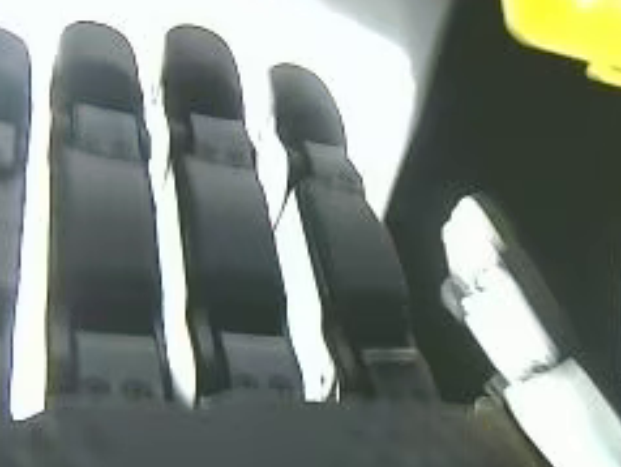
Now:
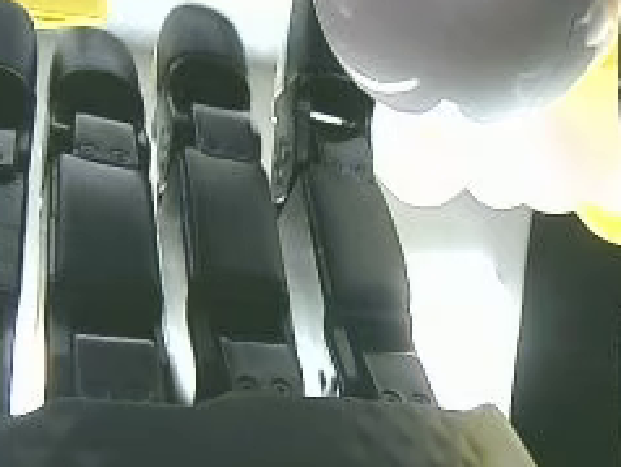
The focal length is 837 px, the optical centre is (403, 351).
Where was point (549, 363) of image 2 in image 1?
[418, 162]
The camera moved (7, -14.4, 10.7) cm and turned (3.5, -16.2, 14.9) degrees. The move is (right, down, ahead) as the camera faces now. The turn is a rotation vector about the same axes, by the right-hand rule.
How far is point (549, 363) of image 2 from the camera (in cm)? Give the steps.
Match in image 1: (418, 162)
Lens distortion: small
Without the rotation = (418, 162) rotated by (-3.5, 16.2, -14.9) degrees = (613, 180)
Parallax in y = 180 - 363 = -183 px
Pixels from centre = 180 - 351 = -171 px
Depth = (focal length * move down - pixels from centre * move ahead) / parallax = (837 * (-14.4) - (-171) * 10.7) / (-183) = (-12052.8 - (-1829.7)) / (-183) = -10223.1 / (-183) = 55.9 cm
